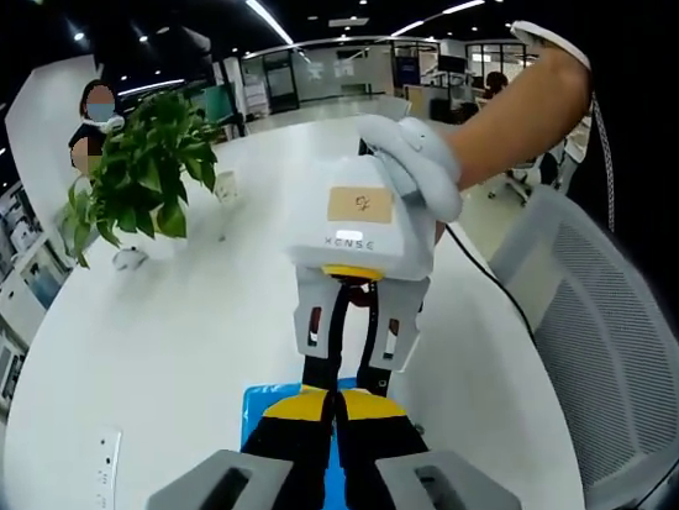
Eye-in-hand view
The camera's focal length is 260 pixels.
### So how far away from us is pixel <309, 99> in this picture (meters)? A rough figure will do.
5.08 meters from the camera.

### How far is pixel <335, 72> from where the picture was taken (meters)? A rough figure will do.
That's 4.71 meters.

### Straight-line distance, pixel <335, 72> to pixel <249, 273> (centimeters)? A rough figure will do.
Just about 590 centimeters.

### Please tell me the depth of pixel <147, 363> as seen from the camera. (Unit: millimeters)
It's about 292 millimeters away.

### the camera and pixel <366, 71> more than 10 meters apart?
no

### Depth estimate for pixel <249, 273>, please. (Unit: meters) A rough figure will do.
Estimated at 0.42 meters.

